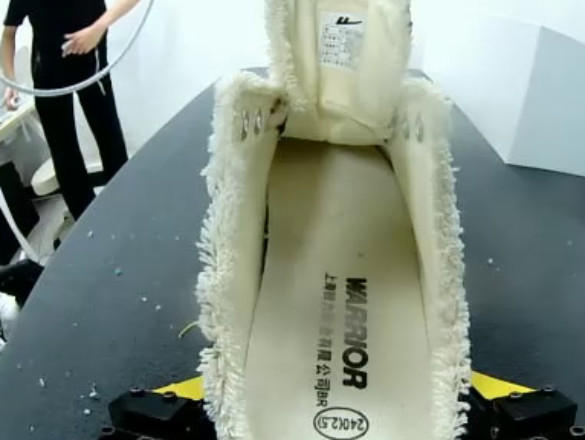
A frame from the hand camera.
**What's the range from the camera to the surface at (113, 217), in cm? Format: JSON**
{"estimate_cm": 23.1}

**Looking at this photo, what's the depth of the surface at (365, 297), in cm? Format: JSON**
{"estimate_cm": 11.1}

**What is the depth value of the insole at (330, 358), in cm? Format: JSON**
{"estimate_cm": 9.5}

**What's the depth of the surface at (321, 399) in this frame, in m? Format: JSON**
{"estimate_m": 0.085}

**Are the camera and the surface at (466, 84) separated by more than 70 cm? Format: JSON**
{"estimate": false}

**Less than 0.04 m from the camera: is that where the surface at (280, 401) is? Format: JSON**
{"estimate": false}

